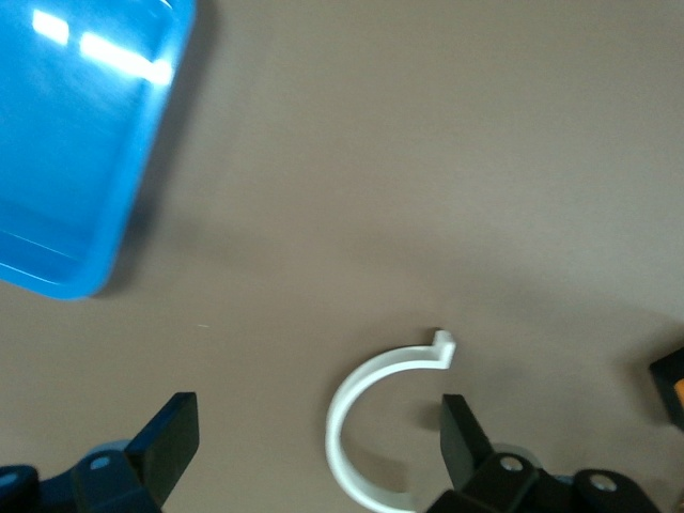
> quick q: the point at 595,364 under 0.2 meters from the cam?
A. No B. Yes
A
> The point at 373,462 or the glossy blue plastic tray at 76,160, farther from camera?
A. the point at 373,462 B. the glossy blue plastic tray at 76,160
A
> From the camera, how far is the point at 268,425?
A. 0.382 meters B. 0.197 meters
A
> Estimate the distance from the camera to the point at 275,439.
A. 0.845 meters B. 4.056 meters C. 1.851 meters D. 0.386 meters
D
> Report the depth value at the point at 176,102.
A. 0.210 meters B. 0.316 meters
B
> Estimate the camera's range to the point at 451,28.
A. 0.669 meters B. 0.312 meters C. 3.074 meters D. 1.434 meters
B
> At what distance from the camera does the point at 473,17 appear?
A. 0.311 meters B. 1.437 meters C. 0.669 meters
A
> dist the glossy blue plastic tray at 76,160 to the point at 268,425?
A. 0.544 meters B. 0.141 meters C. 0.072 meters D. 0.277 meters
D
